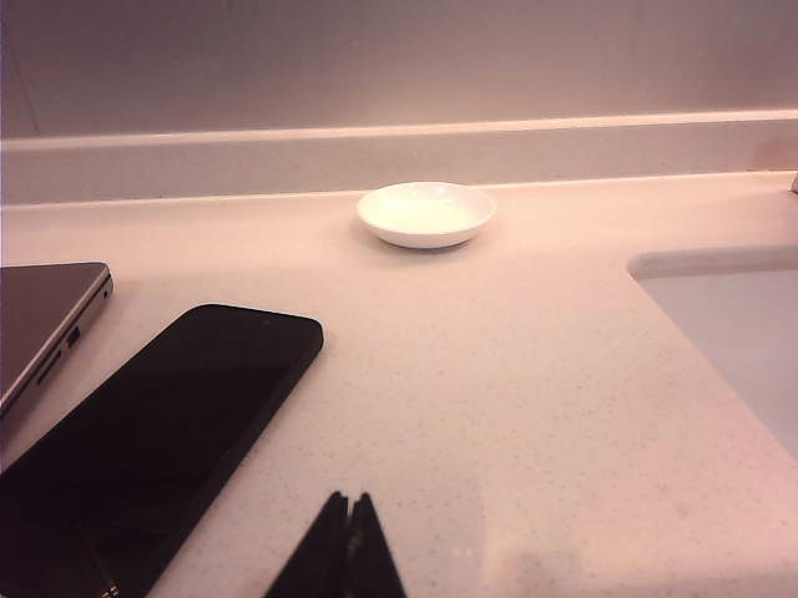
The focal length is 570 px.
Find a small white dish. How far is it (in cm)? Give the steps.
Position in the image: (428, 213)
Edges: (358, 216), (493, 216)
Apparent size = 493 - 358 = 135 px
Real size ~ 9.7 cm
Distance = focal length * real size / apparent size = 570 * 9.7 / 135 = 41.0 cm
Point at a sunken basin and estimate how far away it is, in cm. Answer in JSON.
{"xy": [736, 324], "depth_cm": 31.9}
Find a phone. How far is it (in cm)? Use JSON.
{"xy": [162, 425], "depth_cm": 23.7}
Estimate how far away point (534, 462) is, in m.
0.229
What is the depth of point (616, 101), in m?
0.509
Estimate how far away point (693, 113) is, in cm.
52.1
